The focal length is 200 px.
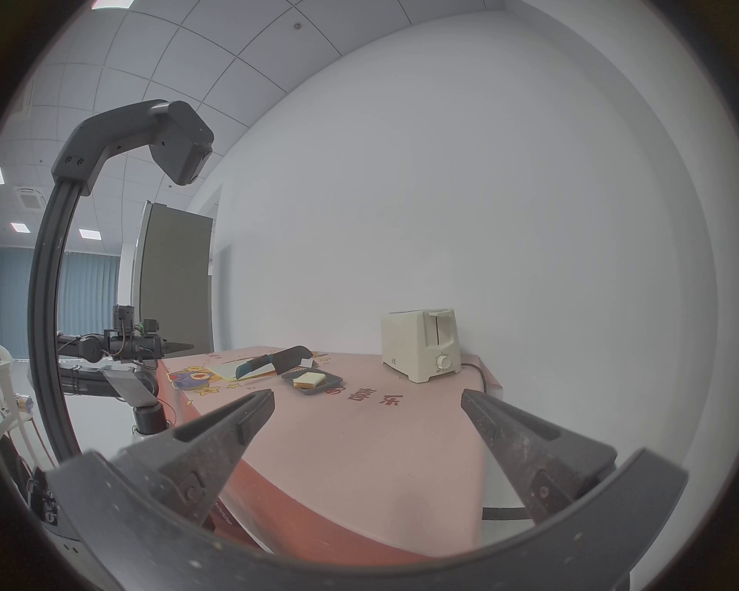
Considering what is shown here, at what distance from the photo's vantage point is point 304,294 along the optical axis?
66.1 cm

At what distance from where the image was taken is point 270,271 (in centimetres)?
67.9

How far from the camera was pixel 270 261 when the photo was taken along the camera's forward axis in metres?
0.681

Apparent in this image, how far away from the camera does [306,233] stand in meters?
0.671

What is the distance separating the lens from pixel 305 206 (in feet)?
2.220

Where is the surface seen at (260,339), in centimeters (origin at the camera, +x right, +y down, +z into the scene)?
(-39.9, 15.7, 66.9)

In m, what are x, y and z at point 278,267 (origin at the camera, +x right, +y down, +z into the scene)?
(-0.323, -0.105, 0.674)

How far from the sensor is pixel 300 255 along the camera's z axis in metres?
0.669

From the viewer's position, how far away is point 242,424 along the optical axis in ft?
0.214

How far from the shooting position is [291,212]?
2.239 feet

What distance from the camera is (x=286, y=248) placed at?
67.5 centimetres
